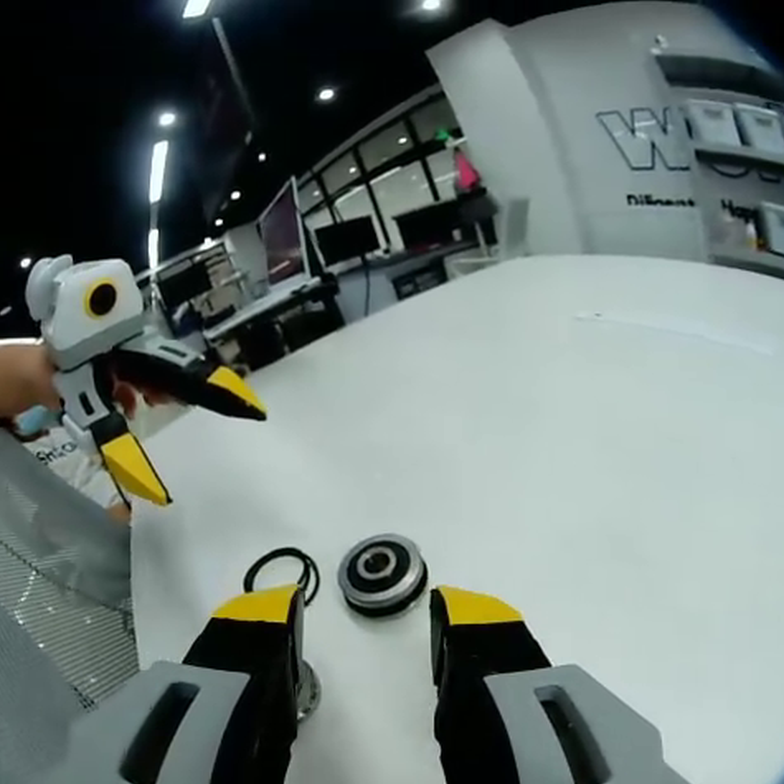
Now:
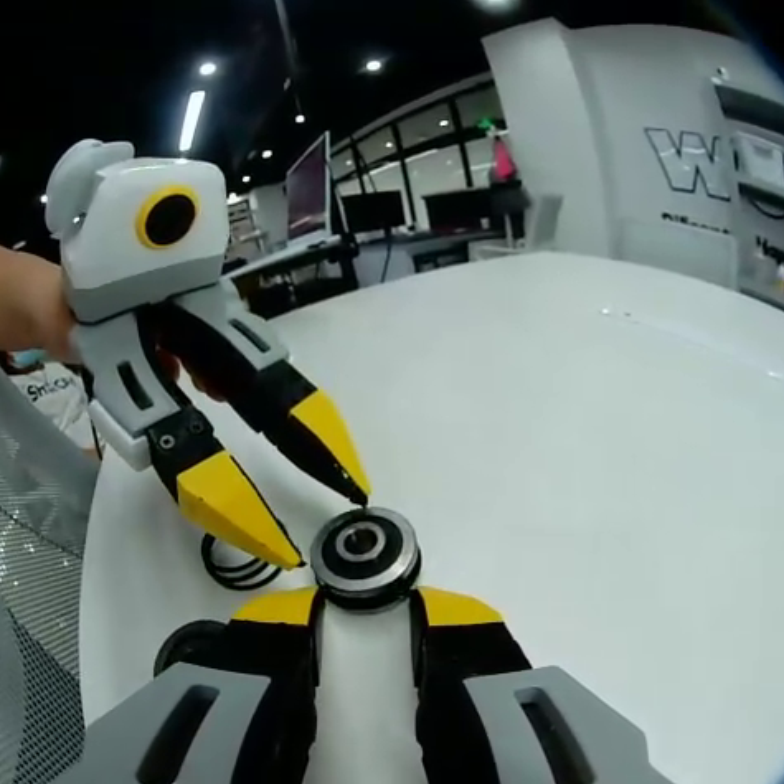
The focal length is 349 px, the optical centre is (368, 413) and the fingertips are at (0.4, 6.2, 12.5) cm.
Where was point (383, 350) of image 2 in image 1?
[373, 387]
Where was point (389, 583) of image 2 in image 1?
[406, 593]
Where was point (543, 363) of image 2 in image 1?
[522, 380]
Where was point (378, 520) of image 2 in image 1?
[389, 544]
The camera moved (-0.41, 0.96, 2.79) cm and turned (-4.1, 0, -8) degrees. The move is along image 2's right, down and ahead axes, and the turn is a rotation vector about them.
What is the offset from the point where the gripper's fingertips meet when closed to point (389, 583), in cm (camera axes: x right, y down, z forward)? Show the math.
In image 1: (406, 593)
Lens distortion: too large to triangulate
Depth ≈ 11.1 cm
Right of the camera ≈ 0.7 cm
Down from the camera ≈ 5.9 cm
From the fingertips = (right, down, depth) - fingertips = (0.7, 5.9, 11.1) - (0.4, 6.2, 12.5) = (0.3, -0.3, -1.4) cm
Would the fingertips close on that exact spot? yes
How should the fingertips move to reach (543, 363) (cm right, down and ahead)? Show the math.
In image 1: (522, 380)
Lens distortion: too large to triangulate
Depth ≈ 26.5 cm
Right of the camera ≈ 14.7 cm
Down from the camera ≈ -4.2 cm
From the fingertips = (right, down, depth) - fingertips = (14.7, -4.2, 26.5) - (0.4, 6.2, 12.5) = (14.3, -10.4, 14.0) cm
Would the fingertips close on that exact spot? no
